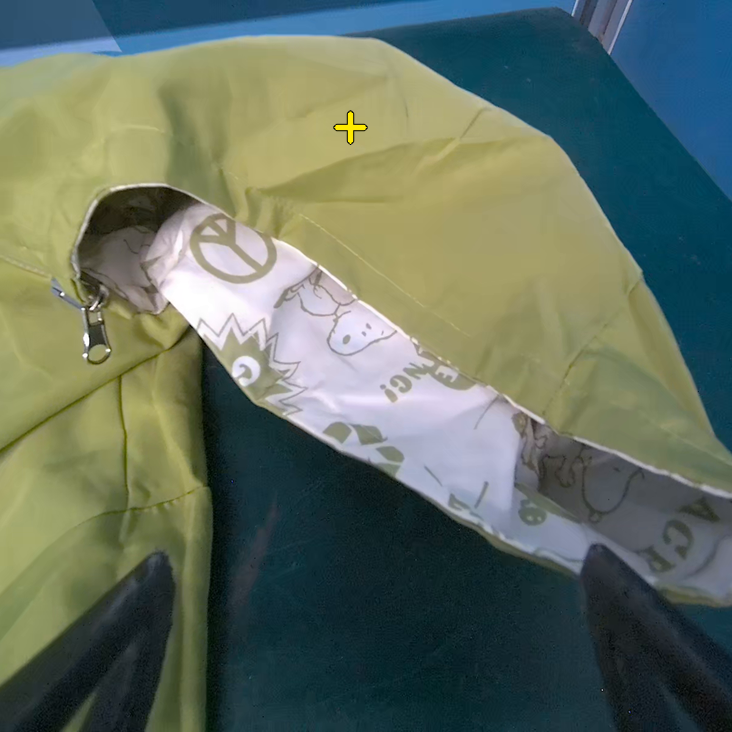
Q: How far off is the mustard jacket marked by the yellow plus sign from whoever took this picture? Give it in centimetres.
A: The mustard jacket marked by the yellow plus sign sits about 16.1 centimeters away.
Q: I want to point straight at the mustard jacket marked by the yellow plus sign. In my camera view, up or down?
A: Shift up.
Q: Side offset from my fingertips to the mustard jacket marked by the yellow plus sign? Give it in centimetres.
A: My estimate is 0.5 centimeters to the left.
